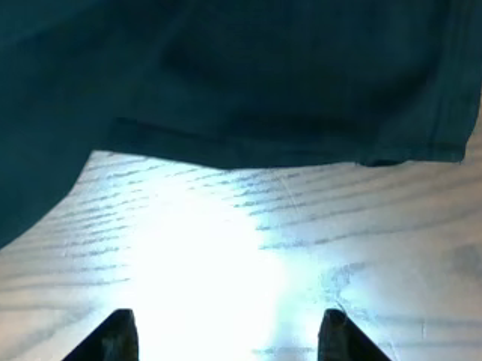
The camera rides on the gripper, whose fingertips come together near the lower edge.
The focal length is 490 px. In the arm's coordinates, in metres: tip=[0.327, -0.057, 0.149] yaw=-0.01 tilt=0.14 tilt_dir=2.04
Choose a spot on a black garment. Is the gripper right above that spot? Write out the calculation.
Black garment: at (0, 36)
Where the gripper would land: (252, 144)
Error right in the picture: about -0.126 m
Error up in the picture: about 0.052 m
Picture right, in the arm's axes = (cos(yaw), sin(yaw)) = (cos(-0.01), sin(-0.01)) = (1.000, -0.010)
Picture up, in the arm's axes = (-sin(yaw), cos(yaw)) = (0.010, 1.000)
Move = error right * picture right + error up * picture up = -0.126 * (1.000, -0.010) + 0.052 * (0.010, 1.000) = (-0.125, 0.053) m
Target = tip + move = (0.327, -0.057) + (-0.125, 0.053) = (0.202, -0.004) m
Length of the move = sqrt((-0.125)^2 + 0.053^2) = 0.136 m
Lined up (within 0.02 m)? 0.136 >= 0.02, so no
